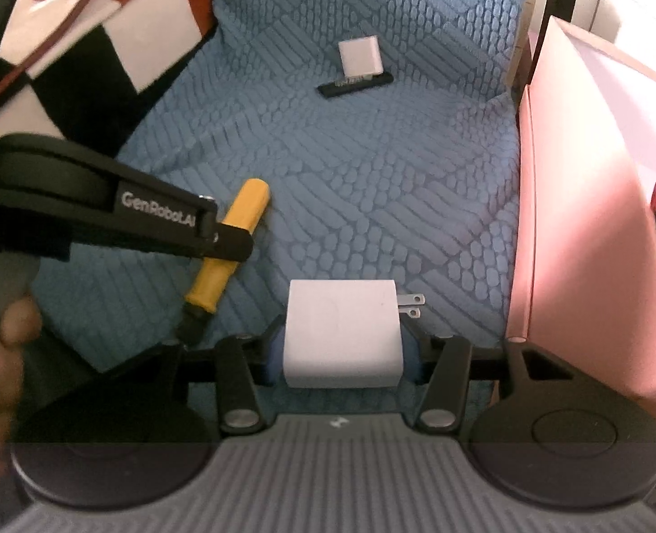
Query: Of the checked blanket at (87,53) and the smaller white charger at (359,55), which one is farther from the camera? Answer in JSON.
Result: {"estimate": "smaller white charger"}
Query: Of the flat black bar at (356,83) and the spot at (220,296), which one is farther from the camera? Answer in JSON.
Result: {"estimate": "flat black bar at (356,83)"}
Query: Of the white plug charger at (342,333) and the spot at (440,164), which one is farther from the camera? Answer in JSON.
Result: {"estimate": "spot at (440,164)"}
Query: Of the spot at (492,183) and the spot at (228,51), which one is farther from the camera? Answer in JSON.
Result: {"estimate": "spot at (228,51)"}
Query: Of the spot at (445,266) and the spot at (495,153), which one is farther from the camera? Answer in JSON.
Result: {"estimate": "spot at (495,153)"}
